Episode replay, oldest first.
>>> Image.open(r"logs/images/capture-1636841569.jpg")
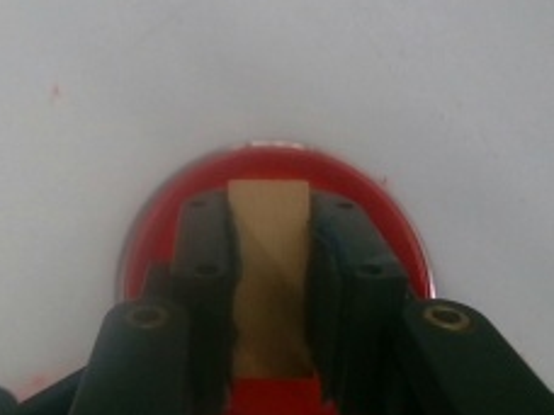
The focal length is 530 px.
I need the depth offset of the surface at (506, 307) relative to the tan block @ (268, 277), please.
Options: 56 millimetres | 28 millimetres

56 millimetres

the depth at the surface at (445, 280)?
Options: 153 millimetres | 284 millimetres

153 millimetres

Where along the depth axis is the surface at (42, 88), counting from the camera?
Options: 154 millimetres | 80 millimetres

154 millimetres

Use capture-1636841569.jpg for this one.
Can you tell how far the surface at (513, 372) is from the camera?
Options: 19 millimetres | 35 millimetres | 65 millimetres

65 millimetres

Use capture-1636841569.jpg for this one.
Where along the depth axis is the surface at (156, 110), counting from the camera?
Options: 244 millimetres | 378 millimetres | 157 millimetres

157 millimetres

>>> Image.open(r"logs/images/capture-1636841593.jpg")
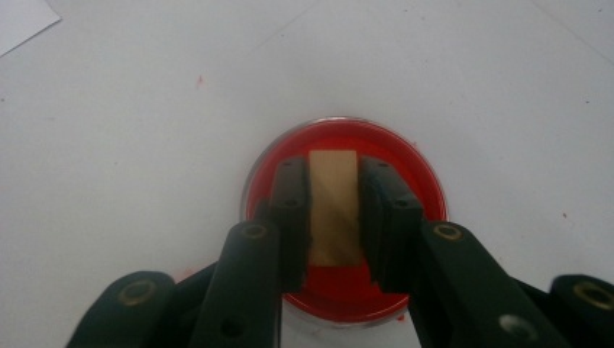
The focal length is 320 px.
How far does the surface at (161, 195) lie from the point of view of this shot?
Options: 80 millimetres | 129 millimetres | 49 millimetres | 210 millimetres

129 millimetres

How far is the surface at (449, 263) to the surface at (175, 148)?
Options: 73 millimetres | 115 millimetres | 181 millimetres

115 millimetres

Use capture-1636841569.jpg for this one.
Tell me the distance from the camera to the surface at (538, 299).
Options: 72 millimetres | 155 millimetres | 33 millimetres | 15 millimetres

155 millimetres

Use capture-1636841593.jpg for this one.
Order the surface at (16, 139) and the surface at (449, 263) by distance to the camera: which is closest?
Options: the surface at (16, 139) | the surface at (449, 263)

the surface at (449, 263)

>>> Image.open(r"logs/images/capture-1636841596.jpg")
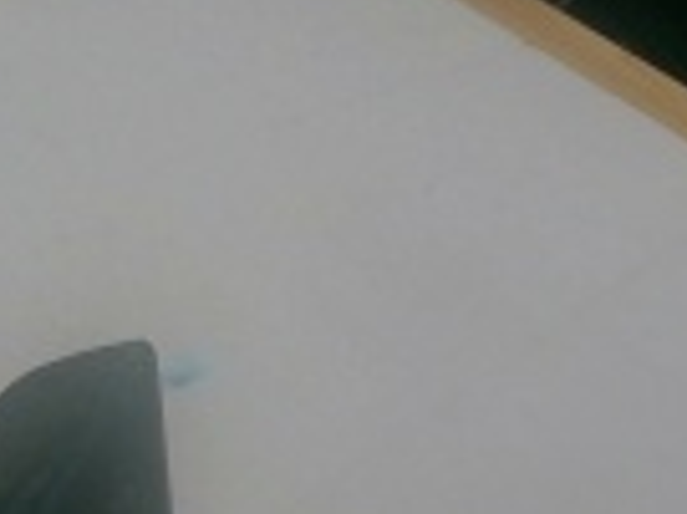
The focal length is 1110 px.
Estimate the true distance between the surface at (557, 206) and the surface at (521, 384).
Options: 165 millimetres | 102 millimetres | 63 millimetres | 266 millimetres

102 millimetres

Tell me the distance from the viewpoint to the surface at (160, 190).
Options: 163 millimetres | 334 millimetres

334 millimetres

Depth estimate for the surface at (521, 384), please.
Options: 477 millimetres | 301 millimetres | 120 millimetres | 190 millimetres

301 millimetres

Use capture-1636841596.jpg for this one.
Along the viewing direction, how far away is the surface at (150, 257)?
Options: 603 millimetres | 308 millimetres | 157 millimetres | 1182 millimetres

308 millimetres

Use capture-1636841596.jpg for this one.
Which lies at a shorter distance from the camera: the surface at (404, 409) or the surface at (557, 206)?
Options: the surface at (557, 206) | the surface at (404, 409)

the surface at (404, 409)

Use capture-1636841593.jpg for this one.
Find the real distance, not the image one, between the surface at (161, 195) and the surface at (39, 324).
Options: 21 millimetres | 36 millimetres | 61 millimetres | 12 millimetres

61 millimetres

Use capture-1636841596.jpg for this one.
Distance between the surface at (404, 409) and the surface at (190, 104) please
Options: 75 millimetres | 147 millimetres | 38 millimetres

147 millimetres

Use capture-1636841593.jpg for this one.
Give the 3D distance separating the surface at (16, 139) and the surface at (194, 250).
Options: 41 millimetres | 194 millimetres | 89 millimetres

89 millimetres

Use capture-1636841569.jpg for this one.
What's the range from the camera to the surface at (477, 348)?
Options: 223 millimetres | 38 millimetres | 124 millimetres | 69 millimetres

69 millimetres

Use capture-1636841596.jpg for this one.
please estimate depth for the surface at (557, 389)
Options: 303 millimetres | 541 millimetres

303 millimetres

